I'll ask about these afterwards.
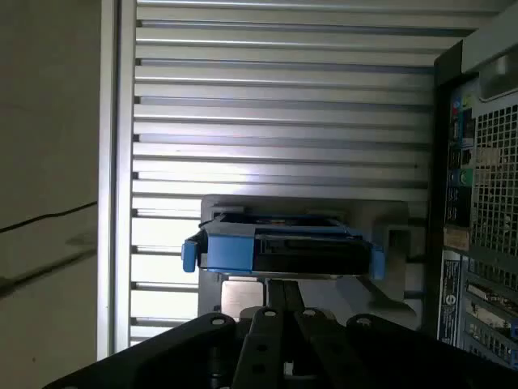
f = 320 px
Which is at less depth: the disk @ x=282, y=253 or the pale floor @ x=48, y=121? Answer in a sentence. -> It looks like the disk is nearer.
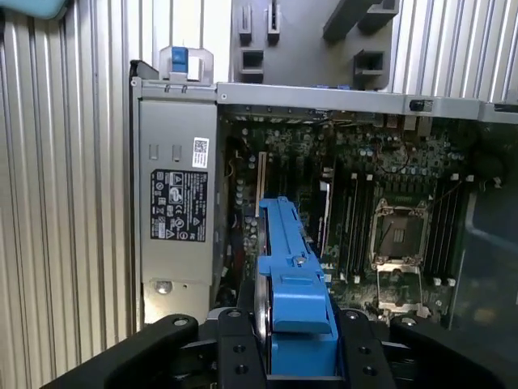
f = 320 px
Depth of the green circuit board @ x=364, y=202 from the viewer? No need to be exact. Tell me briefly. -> 0.43 metres or so.
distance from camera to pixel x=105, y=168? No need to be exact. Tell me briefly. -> Estimated at 0.44 metres.
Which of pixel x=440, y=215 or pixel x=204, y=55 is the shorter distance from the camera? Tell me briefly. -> Pixel x=204, y=55, by the look of it.
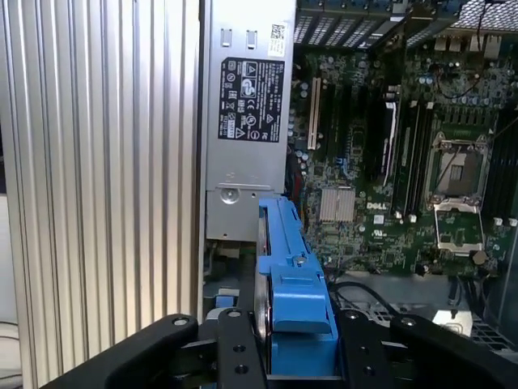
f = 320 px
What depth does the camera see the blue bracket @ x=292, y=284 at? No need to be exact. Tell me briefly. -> 0.11 metres, roughly.
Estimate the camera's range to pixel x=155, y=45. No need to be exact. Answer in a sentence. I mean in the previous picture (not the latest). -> That's 0.41 metres.
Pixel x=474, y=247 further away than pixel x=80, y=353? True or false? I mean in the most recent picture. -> false
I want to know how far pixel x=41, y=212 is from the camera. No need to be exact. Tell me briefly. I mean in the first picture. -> Approximately 1.17 metres.
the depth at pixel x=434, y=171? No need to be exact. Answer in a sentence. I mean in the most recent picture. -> It's roughly 0.41 metres from the lens.
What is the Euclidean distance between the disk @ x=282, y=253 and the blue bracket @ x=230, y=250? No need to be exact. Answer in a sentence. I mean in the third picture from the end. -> They're about 0.03 metres apart.
